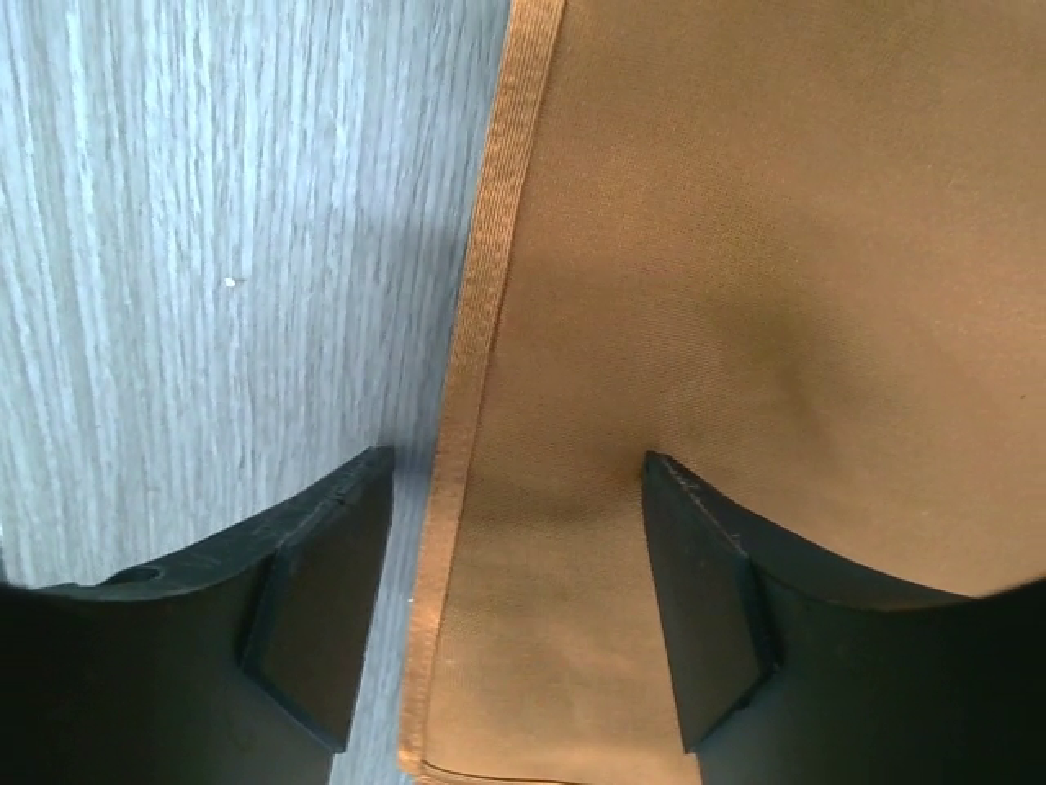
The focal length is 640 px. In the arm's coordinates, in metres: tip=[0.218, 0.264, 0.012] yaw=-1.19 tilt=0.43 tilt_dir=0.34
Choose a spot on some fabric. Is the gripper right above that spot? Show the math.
Fabric: pixel (757, 249)
Where the gripper would land: (513, 465)
Gap right in the picture ≈ 0.049 m
Gap up in the picture ≈ 0.052 m
Picture right, in the arm's axes = (cos(yaw), sin(yaw)) = (cos(-1.19), sin(-1.19)) = (0.372, -0.928)
Picture up, in the arm's axes = (-sin(yaw), cos(yaw)) = (0.928, 0.372)
Move = gap right × picture right + gap up × picture up = 0.049 × (0.372, -0.928) + 0.052 × (0.928, 0.372) = (0.066, -0.026) m
Target = tip + move = (0.218, 0.264) + (0.066, -0.026) = (0.284, 0.238) m
Distance to move = √(0.066² + (-0.026)²) = 0.071 m
Lined up (within 0.02 m)? 0.071 ≥ 0.02, so no
